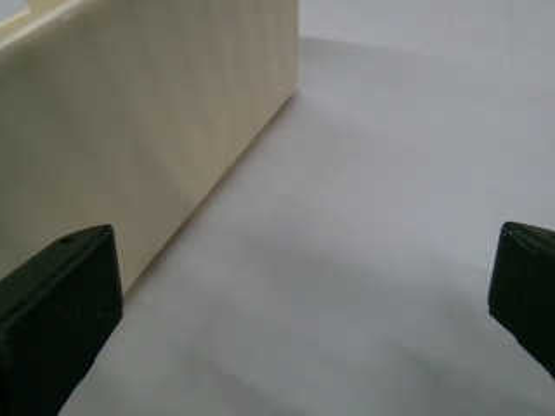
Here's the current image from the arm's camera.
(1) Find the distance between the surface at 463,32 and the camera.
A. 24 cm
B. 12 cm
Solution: A.
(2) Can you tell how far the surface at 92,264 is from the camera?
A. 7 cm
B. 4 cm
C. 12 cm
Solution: A.
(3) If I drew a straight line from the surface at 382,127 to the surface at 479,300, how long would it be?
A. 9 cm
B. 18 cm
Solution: A.
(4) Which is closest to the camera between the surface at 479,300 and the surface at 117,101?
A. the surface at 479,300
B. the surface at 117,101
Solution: B.
